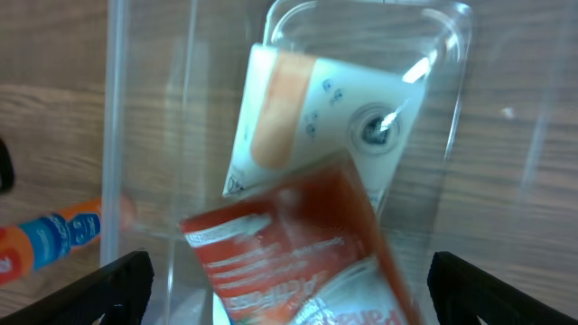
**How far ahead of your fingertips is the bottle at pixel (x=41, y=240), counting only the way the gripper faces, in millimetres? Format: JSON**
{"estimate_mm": 48}

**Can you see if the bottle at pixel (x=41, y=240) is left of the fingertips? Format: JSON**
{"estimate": true}

